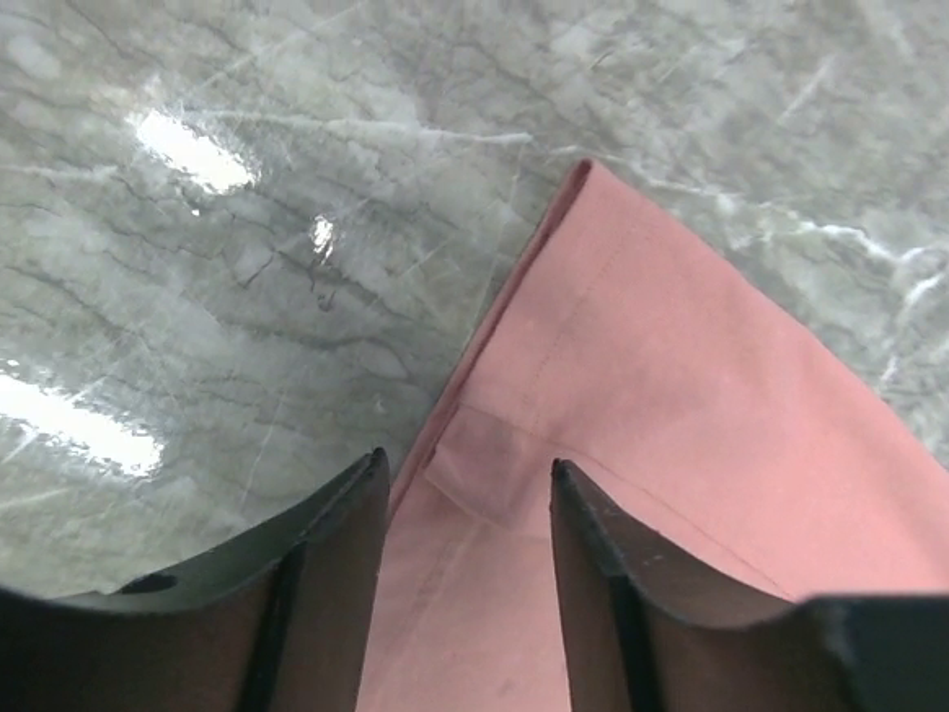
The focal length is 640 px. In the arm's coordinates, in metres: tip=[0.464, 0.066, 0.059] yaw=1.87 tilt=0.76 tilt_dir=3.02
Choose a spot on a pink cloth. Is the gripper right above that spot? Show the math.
Pink cloth: pixel (628, 357)
Where the gripper would land: (420, 426)
Gap right in the picture ≈ 0.067 m
Gap up in the picture ≈ 0.019 m
Picture right, in the arm's axes = (cos(yaw), sin(yaw)) = (cos(1.87), sin(1.87)) = (-0.295, 0.956)
Picture up, in the arm's axes = (-sin(yaw), cos(yaw)) = (-0.956, -0.295)
Move = gap right × picture right + gap up × picture up = 0.067 × (-0.295, 0.956) + 0.019 × (-0.956, -0.295) = (-0.038, 0.058) m
Target = tip + move = (0.464, 0.066) + (-0.038, 0.058) = (0.426, 0.124) m
Length of the move = √((-0.038)² + 0.058²) = 0.069 m
Lined up (within 0.02 m)? 0.069 ≥ 0.02, so no
